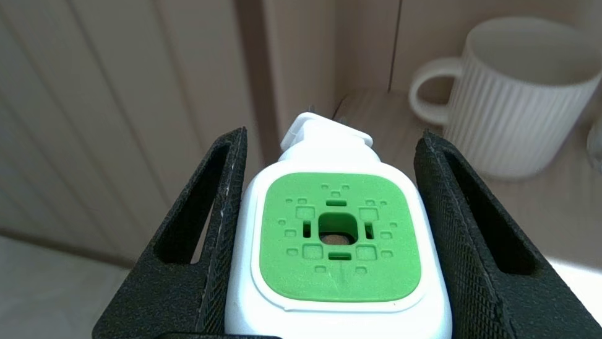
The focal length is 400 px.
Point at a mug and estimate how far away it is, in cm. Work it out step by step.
Pixel: (527, 71)
Edge pixels: (465, 43), (567, 135)
Span in pixels = √((567 − 465)² + (135 − 43)²) = 137 px
True span ≈ 10.3 cm
Depth = focal length × true span / span in pixels = 400 × 10.3 / 137 = 30.1 cm
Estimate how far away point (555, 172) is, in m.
0.331
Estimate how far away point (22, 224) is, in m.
1.183
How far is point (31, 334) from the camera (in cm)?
112.0
